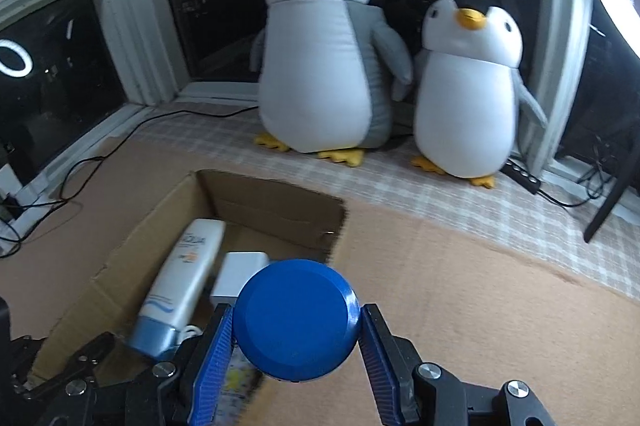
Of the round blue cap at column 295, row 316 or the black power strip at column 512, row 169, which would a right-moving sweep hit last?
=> the black power strip
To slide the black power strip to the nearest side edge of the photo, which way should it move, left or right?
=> right
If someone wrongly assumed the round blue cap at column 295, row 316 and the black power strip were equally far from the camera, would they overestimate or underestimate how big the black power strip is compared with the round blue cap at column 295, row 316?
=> underestimate
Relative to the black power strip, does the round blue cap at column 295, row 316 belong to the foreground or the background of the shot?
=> the foreground
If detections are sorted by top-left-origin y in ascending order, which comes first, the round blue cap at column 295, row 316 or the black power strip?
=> the black power strip
